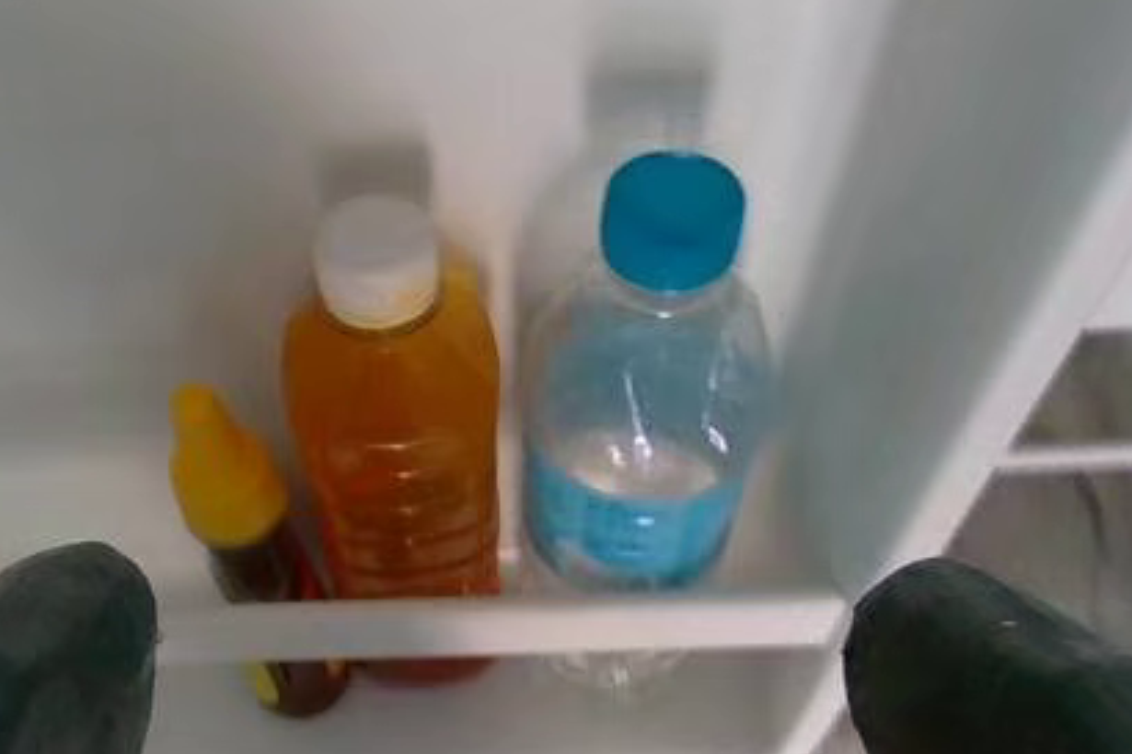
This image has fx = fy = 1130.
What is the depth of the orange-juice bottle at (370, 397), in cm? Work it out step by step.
Actual span ≈ 5.5 cm
Edges: (288, 397), (498, 397)
Apparent span = 498 - 288 = 210 px
Depth = focal length × actual span / apparent span = 1130 × 5.5 / 210 = 29.6 cm
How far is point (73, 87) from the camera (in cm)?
24.0
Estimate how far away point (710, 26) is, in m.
0.23
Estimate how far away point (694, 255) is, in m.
0.23
